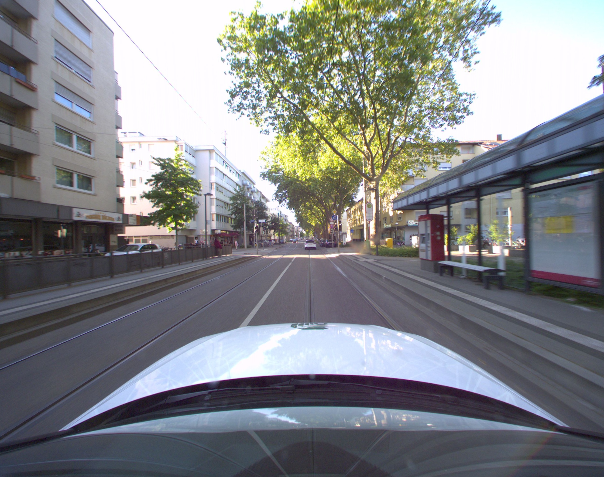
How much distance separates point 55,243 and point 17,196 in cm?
591

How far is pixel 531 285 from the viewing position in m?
5.09

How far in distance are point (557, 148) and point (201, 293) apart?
26.3 feet

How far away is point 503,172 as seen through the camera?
12.1ft

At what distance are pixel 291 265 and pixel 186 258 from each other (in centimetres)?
623

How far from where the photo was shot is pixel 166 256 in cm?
1139

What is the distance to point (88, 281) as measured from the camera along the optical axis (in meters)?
7.39

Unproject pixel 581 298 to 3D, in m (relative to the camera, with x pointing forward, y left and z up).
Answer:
(4.05, -4.94, -1.09)

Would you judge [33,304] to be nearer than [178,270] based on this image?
Yes

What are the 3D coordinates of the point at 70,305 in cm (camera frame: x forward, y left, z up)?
(456, 474, -137)

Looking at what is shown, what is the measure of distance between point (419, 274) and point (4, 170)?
20.4 m

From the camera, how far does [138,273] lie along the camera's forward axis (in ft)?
31.5

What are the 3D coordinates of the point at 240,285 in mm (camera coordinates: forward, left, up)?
(7759, 2243, -1648)

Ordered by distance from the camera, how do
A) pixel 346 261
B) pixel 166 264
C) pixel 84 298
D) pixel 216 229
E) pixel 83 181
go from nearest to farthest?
pixel 84 298, pixel 166 264, pixel 346 261, pixel 83 181, pixel 216 229

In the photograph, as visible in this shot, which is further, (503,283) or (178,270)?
(178,270)

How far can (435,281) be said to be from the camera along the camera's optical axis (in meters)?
5.99

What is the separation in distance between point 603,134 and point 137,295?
354 inches

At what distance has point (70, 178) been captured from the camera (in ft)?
51.5

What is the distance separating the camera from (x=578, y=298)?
4.07 m

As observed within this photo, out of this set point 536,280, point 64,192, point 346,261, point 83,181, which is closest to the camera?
point 536,280

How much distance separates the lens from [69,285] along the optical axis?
788cm

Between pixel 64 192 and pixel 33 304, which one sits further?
pixel 64 192

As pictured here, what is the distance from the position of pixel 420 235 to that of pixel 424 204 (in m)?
1.23
